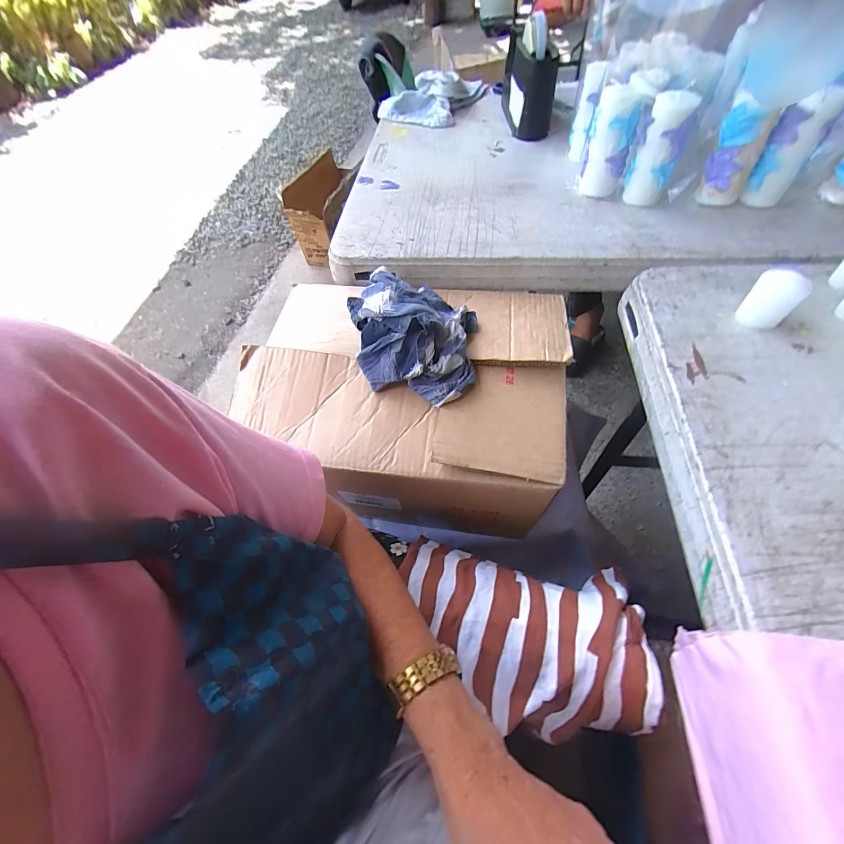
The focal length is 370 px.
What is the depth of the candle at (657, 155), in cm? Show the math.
Edges: (684, 89), (639, 206)
Physical span ≈ 15.4 cm
Span in pixels = √((684 − 639)² + (206 − 89)²) = 125 px
Depth = focal length × physical span ÷ span in pixels = 370 × 15.4 ÷ 125 = 45.6 cm
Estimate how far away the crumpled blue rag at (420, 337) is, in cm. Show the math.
Edges: (381, 267), (381, 391)
Physical span ≈ 13.8 cm
Span in pixels = 391 − 267 = 124 px
Depth = focal length × physical span ÷ span in pixels = 370 × 13.8 ÷ 124 = 41.2 cm
